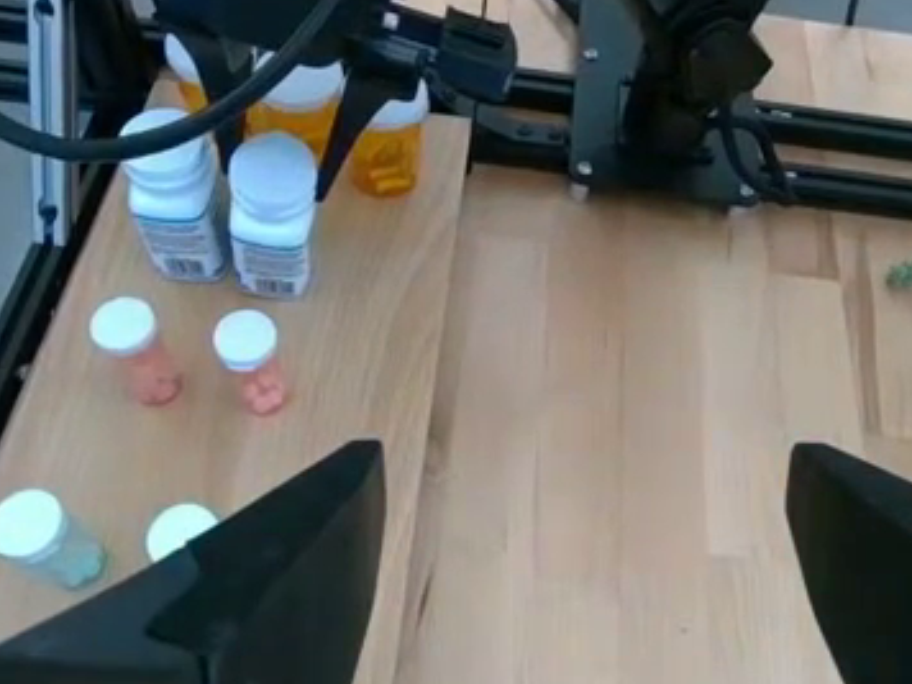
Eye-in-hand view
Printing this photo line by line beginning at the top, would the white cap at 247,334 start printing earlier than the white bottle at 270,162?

no

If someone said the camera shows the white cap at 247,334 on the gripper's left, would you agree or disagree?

agree

